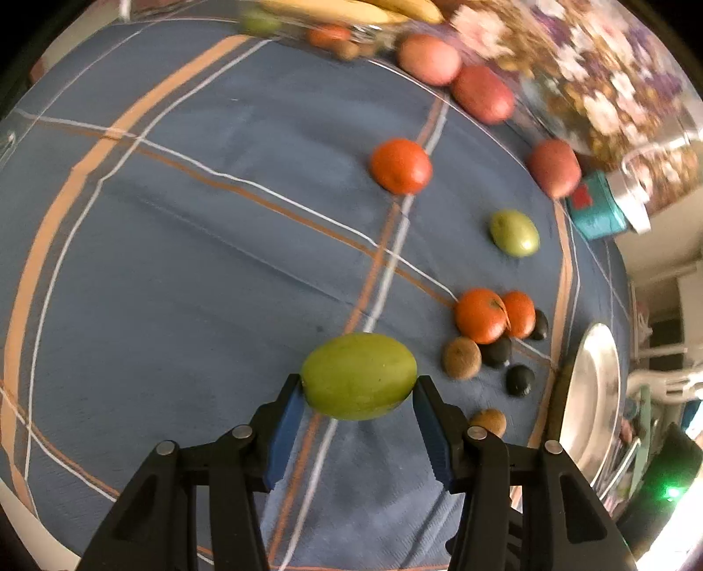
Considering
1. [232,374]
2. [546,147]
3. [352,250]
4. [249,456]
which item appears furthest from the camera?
[546,147]

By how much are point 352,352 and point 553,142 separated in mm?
351

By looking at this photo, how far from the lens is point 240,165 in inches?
5.45

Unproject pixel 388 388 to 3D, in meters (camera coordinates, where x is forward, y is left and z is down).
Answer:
(0.103, -0.013, 0.032)

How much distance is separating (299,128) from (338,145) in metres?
0.031

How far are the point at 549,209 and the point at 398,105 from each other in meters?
0.220

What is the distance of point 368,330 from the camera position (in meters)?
0.152

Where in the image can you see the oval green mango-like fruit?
(360, 375)

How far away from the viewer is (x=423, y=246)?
174 mm

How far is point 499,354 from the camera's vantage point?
16.6 centimetres

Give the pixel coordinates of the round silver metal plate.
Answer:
[591,395]

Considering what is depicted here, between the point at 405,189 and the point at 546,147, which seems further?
the point at 546,147

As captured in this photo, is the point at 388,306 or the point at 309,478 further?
the point at 388,306

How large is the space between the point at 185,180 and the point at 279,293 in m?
0.094

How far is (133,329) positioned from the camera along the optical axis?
106mm

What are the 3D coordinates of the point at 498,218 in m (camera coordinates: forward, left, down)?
(0.188, -0.115, -0.073)

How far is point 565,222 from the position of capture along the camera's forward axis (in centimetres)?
27.0

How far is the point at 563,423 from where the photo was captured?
0.168m

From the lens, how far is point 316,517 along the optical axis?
12.0cm
